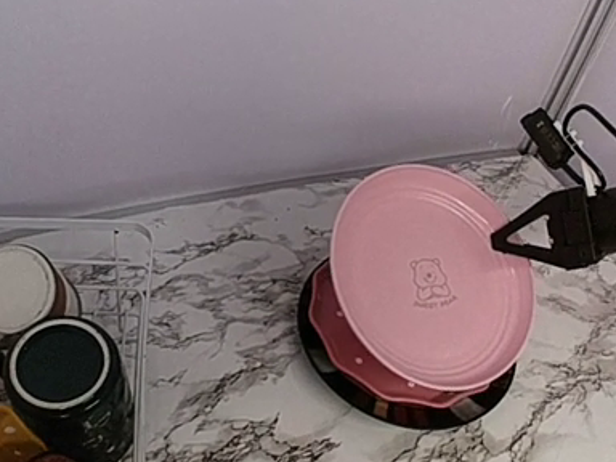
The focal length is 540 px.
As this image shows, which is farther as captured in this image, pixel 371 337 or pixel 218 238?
pixel 218 238

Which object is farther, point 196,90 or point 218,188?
point 218,188

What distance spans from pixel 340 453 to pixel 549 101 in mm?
683

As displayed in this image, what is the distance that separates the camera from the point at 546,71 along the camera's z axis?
780 millimetres

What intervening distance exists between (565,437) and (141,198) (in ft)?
1.733

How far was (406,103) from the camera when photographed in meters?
0.701

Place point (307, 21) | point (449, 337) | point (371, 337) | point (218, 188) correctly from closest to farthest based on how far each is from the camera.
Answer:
1. point (371, 337)
2. point (449, 337)
3. point (307, 21)
4. point (218, 188)

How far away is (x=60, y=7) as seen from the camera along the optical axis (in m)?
0.424

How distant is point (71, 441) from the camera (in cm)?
31.6

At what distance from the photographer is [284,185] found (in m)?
0.676

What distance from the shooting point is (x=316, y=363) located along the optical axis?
45.9cm

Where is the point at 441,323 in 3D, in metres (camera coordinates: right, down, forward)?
(0.113, 0.078, 0.443)

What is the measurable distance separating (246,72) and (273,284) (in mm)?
226

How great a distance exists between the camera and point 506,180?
0.789 metres

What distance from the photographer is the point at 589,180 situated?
41.3 centimetres

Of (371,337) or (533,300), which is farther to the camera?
(533,300)

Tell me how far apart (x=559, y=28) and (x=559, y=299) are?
1.364ft

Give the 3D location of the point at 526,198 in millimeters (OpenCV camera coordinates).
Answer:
(326, -51, 762)

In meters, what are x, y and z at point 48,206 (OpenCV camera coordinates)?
(-0.288, -0.029, 0.557)

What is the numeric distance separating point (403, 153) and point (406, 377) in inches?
17.08

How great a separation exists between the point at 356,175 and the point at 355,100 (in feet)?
0.355

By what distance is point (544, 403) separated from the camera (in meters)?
0.498

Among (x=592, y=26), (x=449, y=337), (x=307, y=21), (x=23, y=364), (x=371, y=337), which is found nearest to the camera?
(x=23, y=364)
